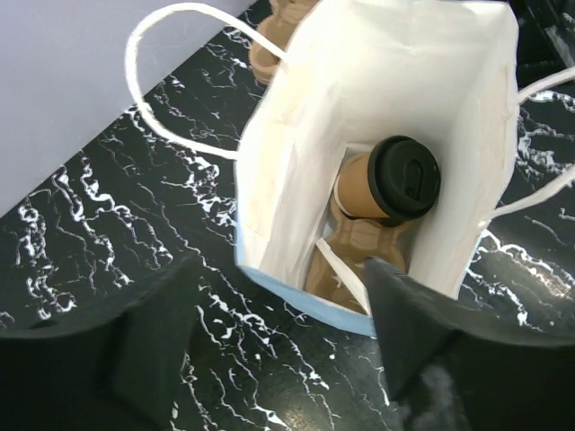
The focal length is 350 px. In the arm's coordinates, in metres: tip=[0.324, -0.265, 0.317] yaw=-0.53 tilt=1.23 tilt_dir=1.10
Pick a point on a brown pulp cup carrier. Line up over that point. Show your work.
Brown pulp cup carrier: pixel (360, 238)
Going straight down, the gripper lands at: (324, 321)
Error right in the picture ≈ 0.046 m
Error up in the picture ≈ 0.091 m
Picture right, in the arm's axes = (cos(yaw), sin(yaw)) = (cos(-0.53), sin(-0.53)) = (0.863, -0.506)
Picture up, in the arm's axes = (-sin(yaw), cos(yaw)) = (0.506, 0.863)
Move = error right × picture right + error up × picture up = 0.046 × (0.863, -0.506) + 0.091 × (0.506, 0.863) = (0.086, 0.055) m
New position = tip + move = (0.324, -0.265) + (0.086, 0.055) = (0.410, -0.210) m
Length of the move = √(0.086² + 0.055²) = 0.102 m
Lined up to begin with (within 0.02 m)? 0.102 ≥ 0.02, so no
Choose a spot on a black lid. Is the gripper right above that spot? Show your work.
Black lid: pixel (404, 175)
Going straight down, the gripper lands at: (324, 321)
Error right in the picture ≈ 0.088 m
Error up in the picture ≈ 0.128 m
Picture right, in the arm's axes = (cos(yaw), sin(yaw)) = (cos(-0.53), sin(-0.53)) = (0.863, -0.506)
Picture up, in the arm's axes = (-sin(yaw), cos(yaw)) = (0.506, 0.863)
Move = error right × picture right + error up × picture up = 0.088 × (0.863, -0.506) + 0.128 × (0.506, 0.863) = (0.141, 0.066) m
New position = tip + move = (0.324, -0.265) + (0.141, 0.066) = (0.465, -0.199) m
Length of the move = √(0.141² + 0.066²) = 0.156 m
Lined up (within 0.02 m)? 0.156 ≥ 0.02, so no
